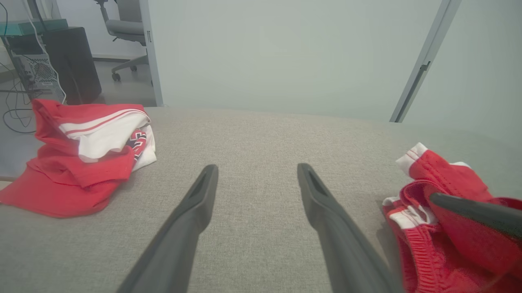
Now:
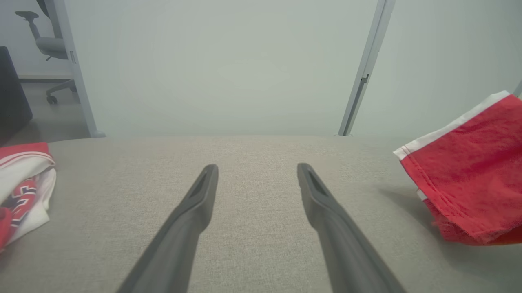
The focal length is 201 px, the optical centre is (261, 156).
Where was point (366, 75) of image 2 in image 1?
[427, 63]
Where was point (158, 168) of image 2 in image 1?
[231, 131]
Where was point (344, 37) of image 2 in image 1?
[407, 18]
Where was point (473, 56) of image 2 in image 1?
out of view
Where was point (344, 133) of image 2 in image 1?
[397, 119]
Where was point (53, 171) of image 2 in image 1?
[149, 126]
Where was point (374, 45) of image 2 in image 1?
[441, 28]
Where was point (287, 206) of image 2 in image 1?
[346, 171]
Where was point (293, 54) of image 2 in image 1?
[350, 36]
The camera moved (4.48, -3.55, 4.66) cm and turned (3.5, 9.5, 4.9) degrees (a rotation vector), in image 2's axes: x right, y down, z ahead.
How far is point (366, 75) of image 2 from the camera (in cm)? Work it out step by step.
In image 1: (427, 63)
Lens distortion: too large to triangulate
Estimated depth ≈ 80.4 cm
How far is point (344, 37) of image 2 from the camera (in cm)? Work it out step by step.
In image 1: (407, 18)
Lens distortion: too large to triangulate
Estimated depth ≈ 71.3 cm
